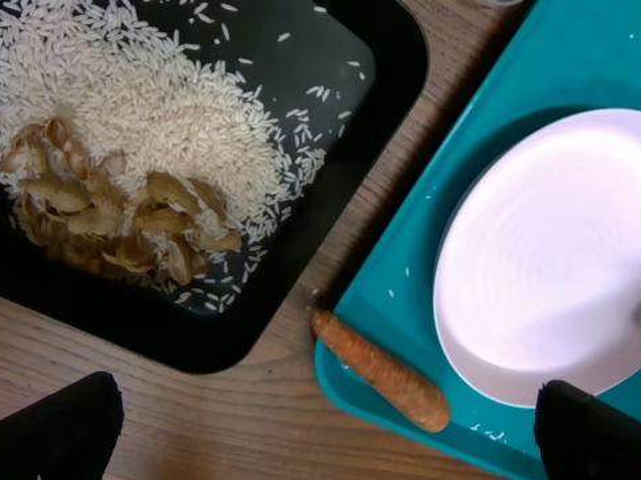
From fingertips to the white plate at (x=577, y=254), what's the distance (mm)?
Around 231 mm, I'd say.
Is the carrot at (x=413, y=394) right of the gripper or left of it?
Looks like right.
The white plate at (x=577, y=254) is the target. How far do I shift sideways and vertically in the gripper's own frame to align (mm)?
The gripper should go 153 mm to the right and 51 mm down.
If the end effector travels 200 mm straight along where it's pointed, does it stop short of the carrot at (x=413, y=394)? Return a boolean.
False
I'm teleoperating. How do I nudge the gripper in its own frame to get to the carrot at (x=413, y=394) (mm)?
In the end effector's own frame, reaching the carrot at (x=413, y=394) takes a move of 49 mm to the right, 115 mm down and 114 mm forward.
